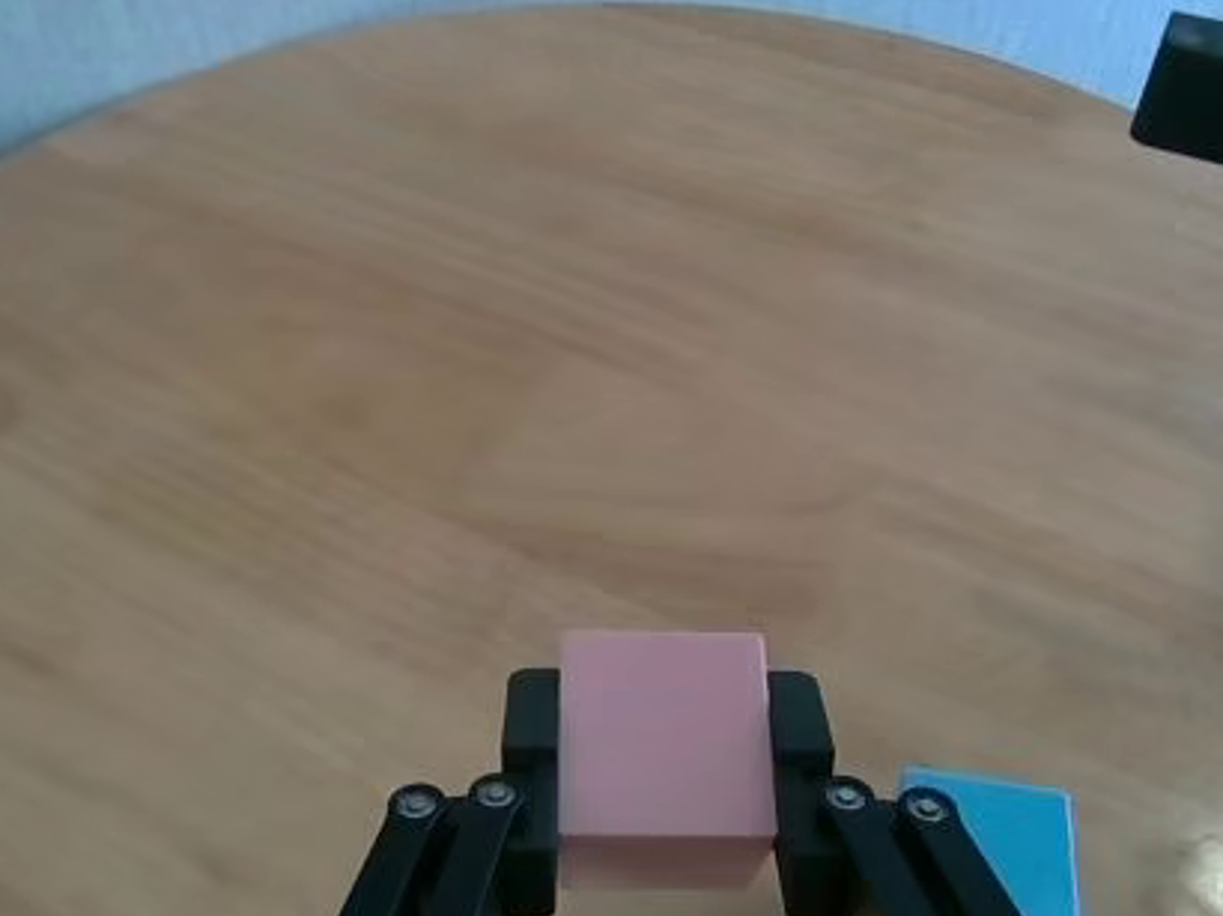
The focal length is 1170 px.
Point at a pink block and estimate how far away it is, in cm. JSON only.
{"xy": [666, 792], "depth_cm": 15.5}
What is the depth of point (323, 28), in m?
0.51
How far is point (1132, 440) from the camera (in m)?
0.35
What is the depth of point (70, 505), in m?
0.34
